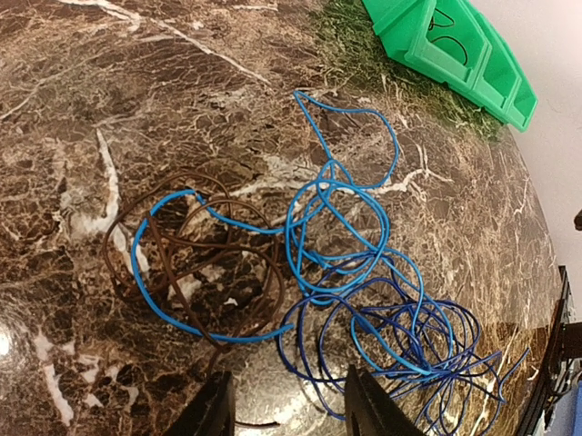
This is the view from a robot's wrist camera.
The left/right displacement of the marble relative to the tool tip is eight centimetres left.
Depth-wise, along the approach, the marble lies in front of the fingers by nine centimetres.
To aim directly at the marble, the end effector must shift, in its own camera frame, up.
